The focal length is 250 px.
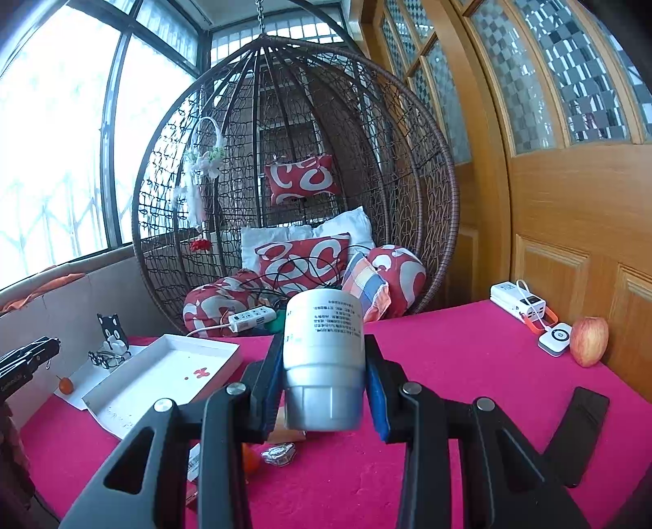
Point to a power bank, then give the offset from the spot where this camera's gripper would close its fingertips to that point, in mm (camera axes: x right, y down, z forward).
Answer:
[520,303], offset (415, 26, 281)

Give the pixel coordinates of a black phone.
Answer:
[579, 431]

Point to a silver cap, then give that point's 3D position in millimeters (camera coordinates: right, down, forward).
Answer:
[324,403], at (0, 47, 83)

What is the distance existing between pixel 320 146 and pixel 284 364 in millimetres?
1111

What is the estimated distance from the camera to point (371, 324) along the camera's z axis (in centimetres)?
54.7

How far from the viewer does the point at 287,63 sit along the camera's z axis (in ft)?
2.106

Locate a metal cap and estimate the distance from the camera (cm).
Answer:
(278, 455), 24.0 cm

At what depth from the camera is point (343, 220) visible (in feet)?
3.450

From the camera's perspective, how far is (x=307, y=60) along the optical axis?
2.088 feet

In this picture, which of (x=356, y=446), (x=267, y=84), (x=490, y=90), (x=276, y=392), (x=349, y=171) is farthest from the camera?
(x=349, y=171)

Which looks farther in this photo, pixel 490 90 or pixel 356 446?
pixel 490 90

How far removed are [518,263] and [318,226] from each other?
837mm

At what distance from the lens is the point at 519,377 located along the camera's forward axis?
0.915 ft

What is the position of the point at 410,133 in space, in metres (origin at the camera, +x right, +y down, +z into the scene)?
(0.281, -0.459, 0.689)

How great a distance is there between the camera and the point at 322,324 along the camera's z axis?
99 millimetres

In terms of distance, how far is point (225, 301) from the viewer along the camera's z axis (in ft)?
2.261

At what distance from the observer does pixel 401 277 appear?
555 mm

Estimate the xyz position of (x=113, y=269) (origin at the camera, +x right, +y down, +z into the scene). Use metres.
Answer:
(-0.721, -0.018, 0.632)

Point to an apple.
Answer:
(589, 340)

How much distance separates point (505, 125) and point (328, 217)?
0.868 metres

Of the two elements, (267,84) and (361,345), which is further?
(267,84)

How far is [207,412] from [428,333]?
48.7 cm
